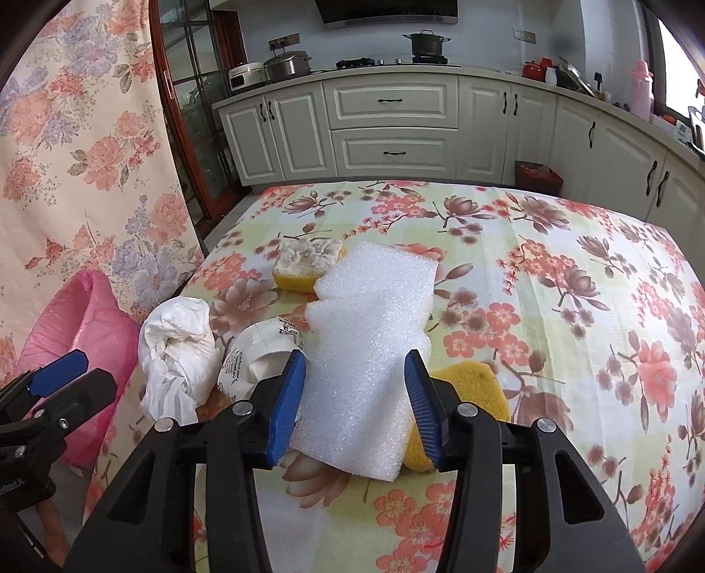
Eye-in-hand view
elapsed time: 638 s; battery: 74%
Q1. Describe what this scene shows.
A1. A table with a flowered cover stands in a kitchen, with white foam, yellow sponge-like pieces and crumpled white items on it. Black gripper jaws with blue pads reach in from the bottom of the view. Behind the table are pale cabinets with a counter holding pots and other kitchen things.

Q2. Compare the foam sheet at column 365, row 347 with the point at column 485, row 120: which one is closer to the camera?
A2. foam sheet at column 365, row 347

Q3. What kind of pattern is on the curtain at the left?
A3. A floral pattern

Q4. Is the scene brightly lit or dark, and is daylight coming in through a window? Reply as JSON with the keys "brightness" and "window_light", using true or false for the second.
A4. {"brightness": "bright", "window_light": true}

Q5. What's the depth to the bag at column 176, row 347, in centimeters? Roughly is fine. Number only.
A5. 16

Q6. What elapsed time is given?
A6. 638 s

